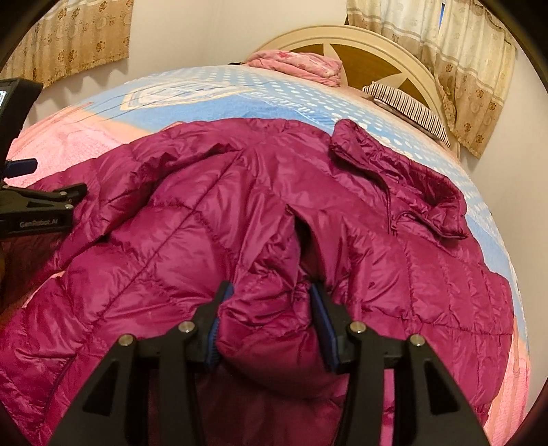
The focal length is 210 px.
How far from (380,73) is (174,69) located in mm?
1686

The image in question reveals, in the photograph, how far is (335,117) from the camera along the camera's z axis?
0.446 metres

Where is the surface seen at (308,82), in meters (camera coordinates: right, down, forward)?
(0.200, -0.744, 0.826)

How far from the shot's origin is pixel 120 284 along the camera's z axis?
0.090 metres

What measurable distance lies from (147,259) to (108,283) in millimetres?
28

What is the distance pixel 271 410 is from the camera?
0.072 meters

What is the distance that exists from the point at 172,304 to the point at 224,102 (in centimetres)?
40.6

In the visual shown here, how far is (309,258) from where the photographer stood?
123mm

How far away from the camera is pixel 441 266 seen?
0.512 ft

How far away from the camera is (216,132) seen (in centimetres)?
18.2

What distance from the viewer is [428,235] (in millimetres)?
192

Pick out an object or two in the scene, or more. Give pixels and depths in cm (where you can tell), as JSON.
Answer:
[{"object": "striped pillow", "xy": [408, 106], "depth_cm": 87.4}, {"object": "headboard", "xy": [373, 58]}]

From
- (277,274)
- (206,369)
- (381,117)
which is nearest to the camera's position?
(206,369)

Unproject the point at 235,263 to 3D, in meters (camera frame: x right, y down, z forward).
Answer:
(-0.019, 0.016, 0.117)

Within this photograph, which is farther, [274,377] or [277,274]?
[277,274]

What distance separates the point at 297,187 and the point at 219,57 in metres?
2.167

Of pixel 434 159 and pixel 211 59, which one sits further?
pixel 211 59

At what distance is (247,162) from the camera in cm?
16.6
